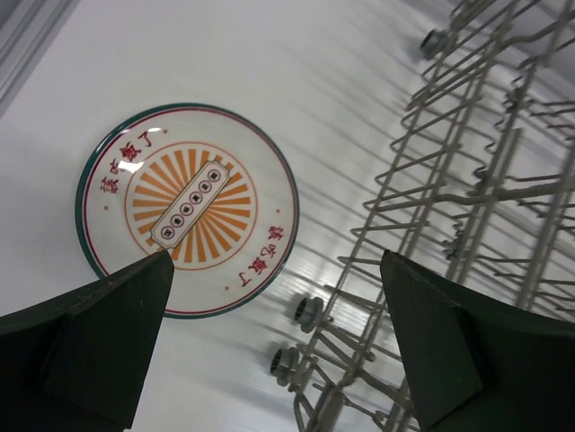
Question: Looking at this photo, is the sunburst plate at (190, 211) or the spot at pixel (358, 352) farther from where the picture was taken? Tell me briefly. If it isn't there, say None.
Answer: The sunburst plate at (190, 211), by depth.

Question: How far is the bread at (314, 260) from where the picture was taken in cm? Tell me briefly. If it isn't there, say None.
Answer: None

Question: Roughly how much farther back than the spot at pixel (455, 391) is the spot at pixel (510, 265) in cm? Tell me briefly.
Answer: About 31.1 cm.

